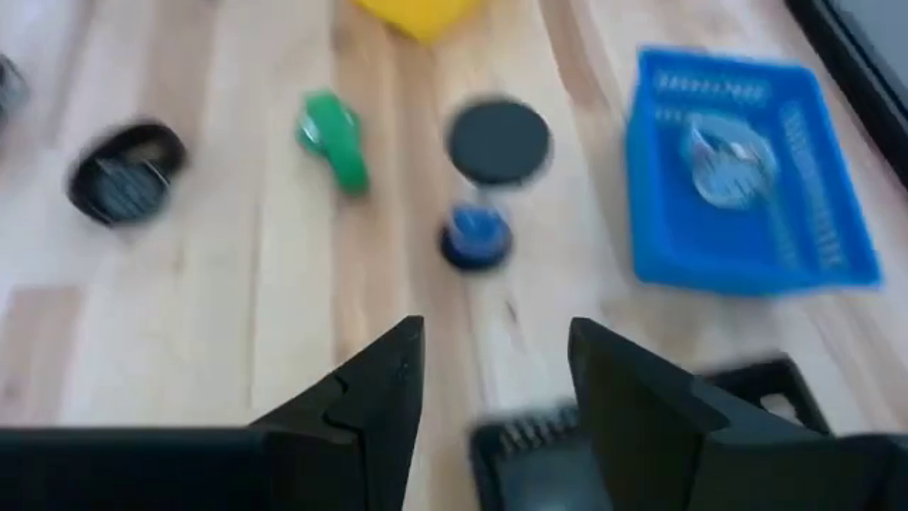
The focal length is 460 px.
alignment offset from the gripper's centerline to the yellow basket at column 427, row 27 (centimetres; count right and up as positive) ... (-3, 10)
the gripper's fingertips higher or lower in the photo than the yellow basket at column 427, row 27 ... lower
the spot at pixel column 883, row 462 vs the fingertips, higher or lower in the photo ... lower
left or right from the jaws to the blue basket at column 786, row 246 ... right
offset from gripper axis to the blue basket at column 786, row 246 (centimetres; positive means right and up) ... (19, -4)
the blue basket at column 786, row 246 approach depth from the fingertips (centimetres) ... 17
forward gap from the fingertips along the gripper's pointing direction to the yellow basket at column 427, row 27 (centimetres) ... 31
